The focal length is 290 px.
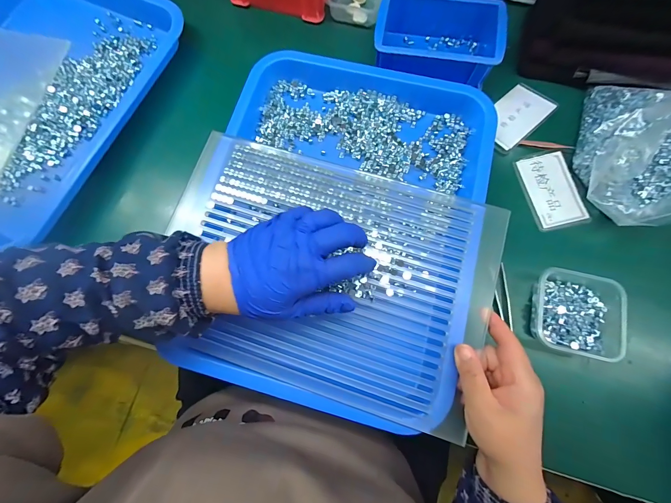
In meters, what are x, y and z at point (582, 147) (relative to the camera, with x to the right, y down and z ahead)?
(0.288, -0.121, 0.342)

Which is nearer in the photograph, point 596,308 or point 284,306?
point 284,306

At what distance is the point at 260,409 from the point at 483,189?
36.1 cm

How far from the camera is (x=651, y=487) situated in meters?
0.277

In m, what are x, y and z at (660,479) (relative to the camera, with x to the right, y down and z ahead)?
(0.306, 0.215, 0.277)

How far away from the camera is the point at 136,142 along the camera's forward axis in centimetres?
39.5

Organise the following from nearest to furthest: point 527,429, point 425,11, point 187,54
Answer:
point 527,429 → point 425,11 → point 187,54

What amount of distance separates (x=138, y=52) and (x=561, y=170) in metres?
0.576

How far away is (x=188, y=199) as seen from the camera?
0.320m

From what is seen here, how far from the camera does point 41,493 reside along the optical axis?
0.181 meters

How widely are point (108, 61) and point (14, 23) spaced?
0.185 m

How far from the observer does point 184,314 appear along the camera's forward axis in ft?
0.729

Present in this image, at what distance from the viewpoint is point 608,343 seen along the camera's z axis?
11.46 inches

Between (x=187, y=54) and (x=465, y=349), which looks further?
(x=187, y=54)

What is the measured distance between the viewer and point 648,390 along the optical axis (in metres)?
0.294

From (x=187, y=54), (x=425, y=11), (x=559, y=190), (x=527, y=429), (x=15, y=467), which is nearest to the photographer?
(x=15, y=467)

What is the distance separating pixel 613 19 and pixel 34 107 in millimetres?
677

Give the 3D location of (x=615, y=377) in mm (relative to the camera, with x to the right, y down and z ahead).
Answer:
(285, 129, 300)

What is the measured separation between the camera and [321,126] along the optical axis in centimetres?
37.2

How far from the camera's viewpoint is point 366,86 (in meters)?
0.375

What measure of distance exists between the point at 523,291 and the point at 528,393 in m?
0.128

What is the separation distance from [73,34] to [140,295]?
1.823 feet
